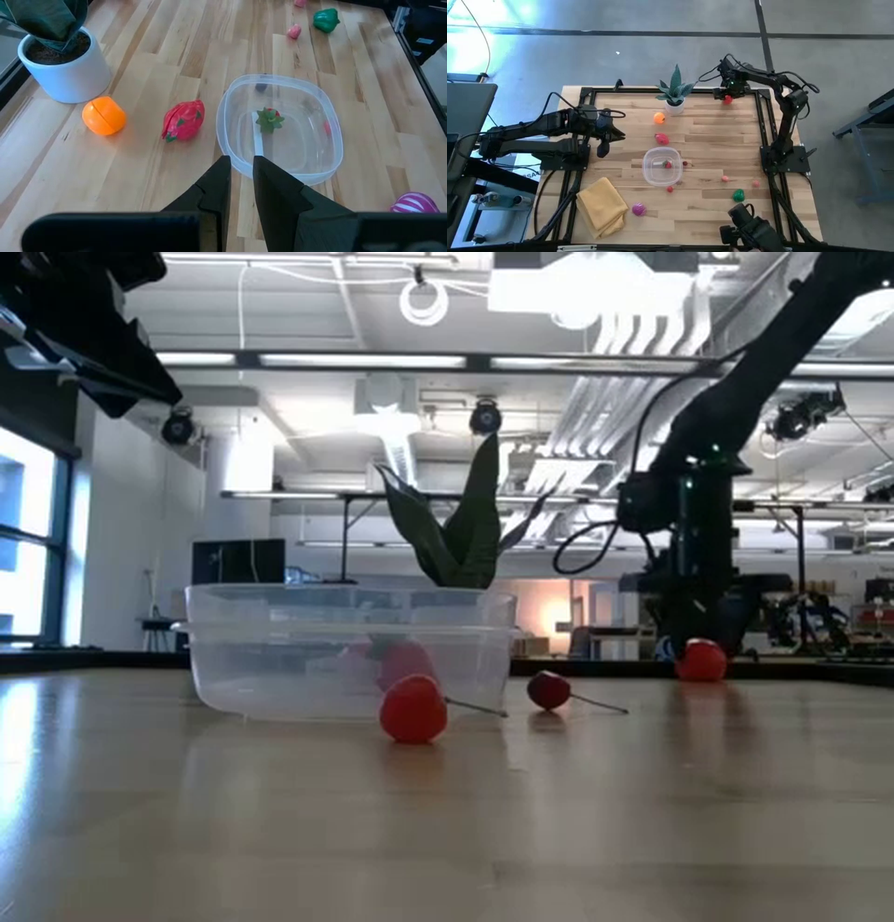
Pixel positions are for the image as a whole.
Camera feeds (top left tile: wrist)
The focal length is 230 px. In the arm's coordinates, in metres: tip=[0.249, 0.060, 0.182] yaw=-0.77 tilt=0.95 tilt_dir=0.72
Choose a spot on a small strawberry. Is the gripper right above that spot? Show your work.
Small strawberry: at (268, 120)
Where the gripper would land: (217, 236)
Gap right in the picture ~ 0.078 m
Gap up in the picture ~ 0.170 m
Picture right, in the arm's axes = (cos(yaw), sin(yaw)) = (cos(-0.77), sin(-0.77)) = (0.718, -0.696)
Picture up, in the arm's axes = (-sin(yaw), cos(yaw)) = (0.696, 0.718)
Move = gap right * picture right + gap up * picture up = 0.078 * (0.718, -0.696) + 0.170 * (0.696, 0.718) = (0.174, 0.068) m
New position = tip + move = (0.249, 0.060) + (0.174, 0.068) = (0.423, 0.128) m
Length of the move = sqrt(0.174**2 + 0.068**2) = 0.187 m
Lined up (within 0.02 m)? 0.187 >= 0.02, so no
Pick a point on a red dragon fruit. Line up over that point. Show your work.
Red dragon fruit: at (184, 120)
Where the gripper would land: (217, 236)
Gap right in the picture ~ -0.051 m
Gap up in the picture ~ 0.134 m
Picture right, in the arm's axes = (cos(yaw), sin(yaw)) = (cos(-0.77), sin(-0.77)) = (0.718, -0.696)
Picture up, in the arm's axes = (-sin(yaw), cos(yaw)) = (0.696, 0.718)
Move = gap right * picture right + gap up * picture up = -0.051 * (0.718, -0.696) + 0.134 * (0.696, 0.718) = (0.057, 0.132) m
New position = tip + move = (0.249, 0.060) + (0.057, 0.132) = (0.306, 0.192) m
Length of the move = sqrt(0.057**2 + 0.132**2) = 0.144 m
Lined up to begin with (within 0.02 m)? 0.144 >= 0.02, so no
